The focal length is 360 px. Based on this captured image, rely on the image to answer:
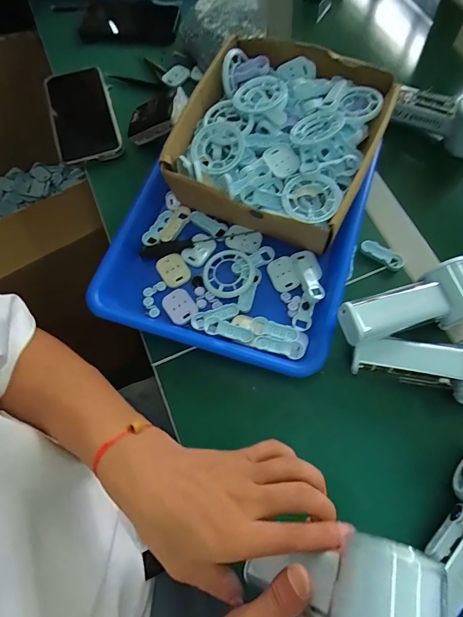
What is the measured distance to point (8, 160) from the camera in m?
0.861

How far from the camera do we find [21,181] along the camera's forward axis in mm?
867

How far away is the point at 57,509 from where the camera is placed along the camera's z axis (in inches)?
11.85

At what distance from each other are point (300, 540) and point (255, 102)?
401 millimetres

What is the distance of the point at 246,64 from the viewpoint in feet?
1.341

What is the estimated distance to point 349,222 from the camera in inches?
15.05

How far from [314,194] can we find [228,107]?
139 millimetres

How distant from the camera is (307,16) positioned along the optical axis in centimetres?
61.6

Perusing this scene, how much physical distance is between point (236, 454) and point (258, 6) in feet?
1.897

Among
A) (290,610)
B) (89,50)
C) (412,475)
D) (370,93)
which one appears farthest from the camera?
(89,50)

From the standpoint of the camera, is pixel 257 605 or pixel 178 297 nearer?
pixel 257 605

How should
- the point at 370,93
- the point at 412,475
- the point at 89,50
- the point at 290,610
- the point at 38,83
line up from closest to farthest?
1. the point at 290,610
2. the point at 412,475
3. the point at 370,93
4. the point at 89,50
5. the point at 38,83

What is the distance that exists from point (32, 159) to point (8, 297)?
2.227 ft

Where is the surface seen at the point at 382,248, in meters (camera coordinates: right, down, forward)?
(0.177, -0.068, 0.395)

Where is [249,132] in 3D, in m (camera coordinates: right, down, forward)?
(0.024, -0.190, 0.392)

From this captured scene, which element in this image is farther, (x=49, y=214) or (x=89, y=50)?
(x=49, y=214)

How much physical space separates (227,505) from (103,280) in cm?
26.0

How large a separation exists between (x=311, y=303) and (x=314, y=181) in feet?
0.410

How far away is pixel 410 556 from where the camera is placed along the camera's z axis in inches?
6.75

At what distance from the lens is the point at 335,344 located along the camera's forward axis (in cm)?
34.8

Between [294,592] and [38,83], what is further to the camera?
[38,83]

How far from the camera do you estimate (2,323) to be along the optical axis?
0.295m

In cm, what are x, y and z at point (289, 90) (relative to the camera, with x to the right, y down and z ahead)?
(6.7, -23.8, 39.0)
